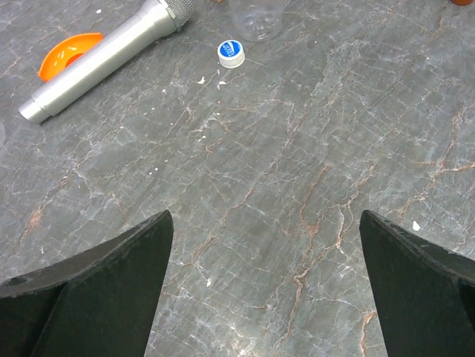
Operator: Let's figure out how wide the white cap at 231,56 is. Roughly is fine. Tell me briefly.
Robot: I'd put it at 3 centimetres.
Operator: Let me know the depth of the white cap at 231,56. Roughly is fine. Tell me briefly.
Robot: Roughly 37 centimetres from the viewpoint.
